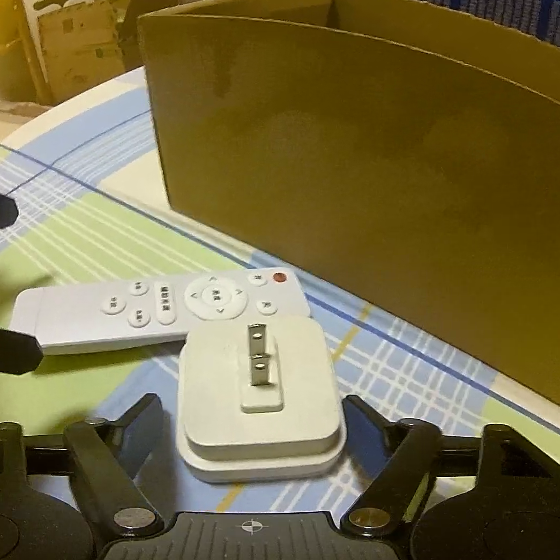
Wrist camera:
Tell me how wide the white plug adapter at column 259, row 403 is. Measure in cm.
Just about 5.8 cm.
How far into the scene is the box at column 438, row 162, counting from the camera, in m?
Roughly 0.125 m.
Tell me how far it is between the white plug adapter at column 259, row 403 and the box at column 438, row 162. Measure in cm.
Estimated: 10.7 cm.
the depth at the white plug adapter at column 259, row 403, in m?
About 0.136 m from the camera.
